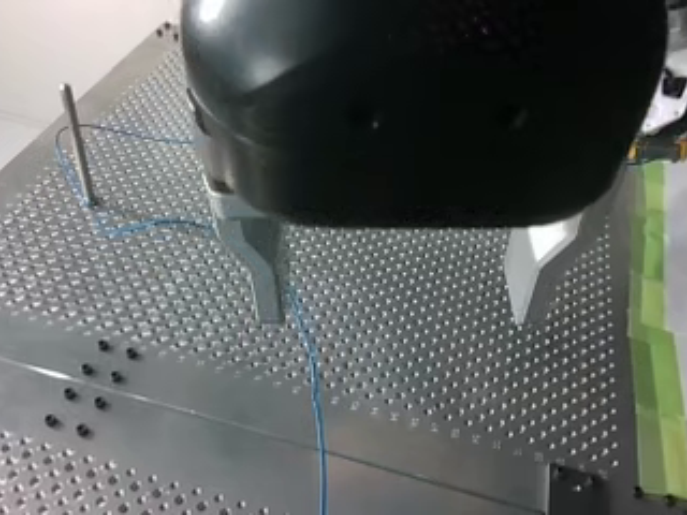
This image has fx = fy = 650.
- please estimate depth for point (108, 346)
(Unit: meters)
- Depth: 0.654 meters.
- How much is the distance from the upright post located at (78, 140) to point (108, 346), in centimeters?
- Somewhere around 24.5 centimeters.
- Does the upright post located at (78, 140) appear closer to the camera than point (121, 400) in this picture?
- No.
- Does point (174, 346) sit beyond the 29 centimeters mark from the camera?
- Yes.
